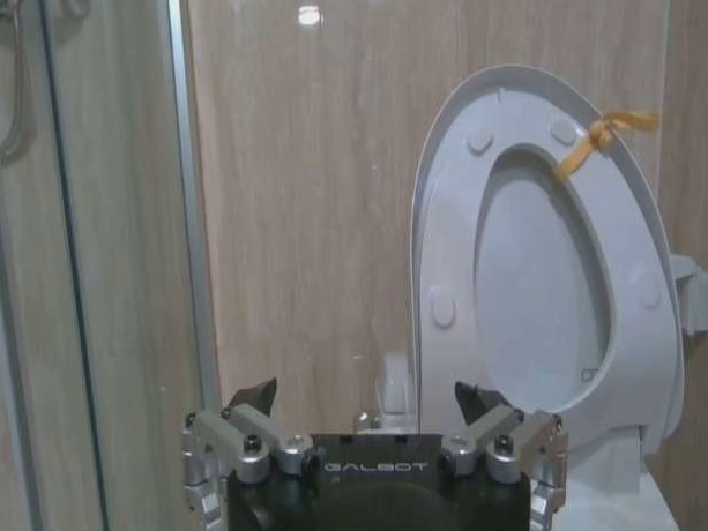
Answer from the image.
What is the depth value of point [230, 35]? Measure in centimeters.
about 80.8 centimeters
How far is point [686, 360] to point [694, 442]? Measure in centimeters.
about 13.8 centimeters
Find the depth of point [620, 401]. Measure in centimeters.
about 54.0 centimeters
Point [116, 54] to point [230, 35], how far? Measure in centimeters.
about 25.2 centimeters
What's the depth of point [683, 460] in this frame? Measure in centimeters.
about 85.4 centimeters
Estimate how far from the lens point [686, 360] is. Measure in centimeters.
about 83.0 centimeters
